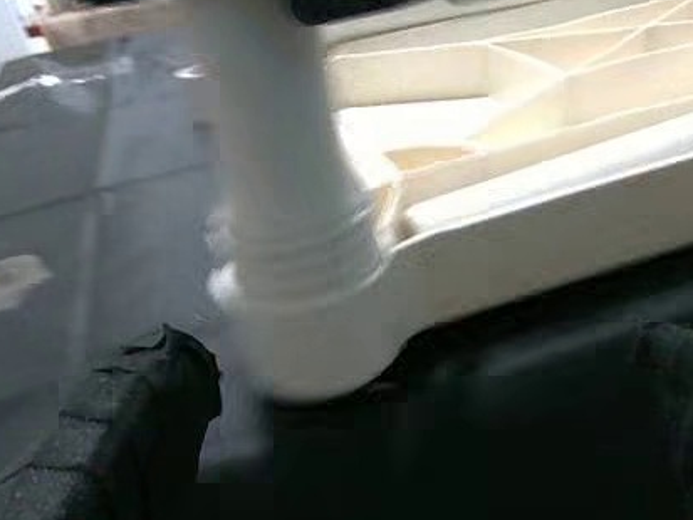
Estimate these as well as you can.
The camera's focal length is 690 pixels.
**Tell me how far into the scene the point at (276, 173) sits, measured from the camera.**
7.0 inches

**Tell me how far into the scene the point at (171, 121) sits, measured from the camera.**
21.1 inches

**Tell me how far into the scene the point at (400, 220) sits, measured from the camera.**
8.6 inches

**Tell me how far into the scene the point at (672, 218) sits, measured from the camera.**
9.0 inches

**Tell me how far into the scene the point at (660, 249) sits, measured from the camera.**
9.2 inches

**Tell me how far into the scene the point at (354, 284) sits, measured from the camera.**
7.7 inches

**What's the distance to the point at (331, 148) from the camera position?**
7.1 inches

